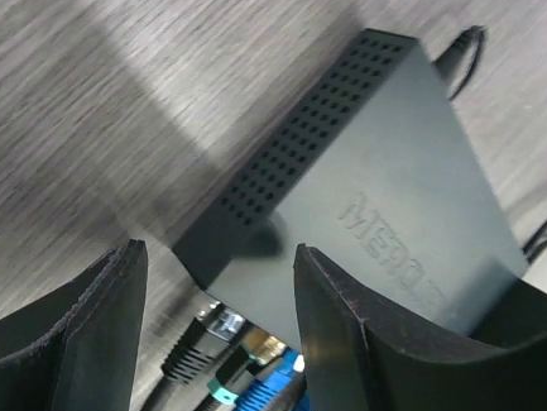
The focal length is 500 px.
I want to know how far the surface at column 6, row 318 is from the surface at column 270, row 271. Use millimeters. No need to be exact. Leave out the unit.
86
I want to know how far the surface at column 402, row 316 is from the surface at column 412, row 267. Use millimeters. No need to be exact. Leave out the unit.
114
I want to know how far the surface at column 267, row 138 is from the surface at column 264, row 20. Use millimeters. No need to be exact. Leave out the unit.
38
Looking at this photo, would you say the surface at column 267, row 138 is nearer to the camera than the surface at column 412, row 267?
Yes.
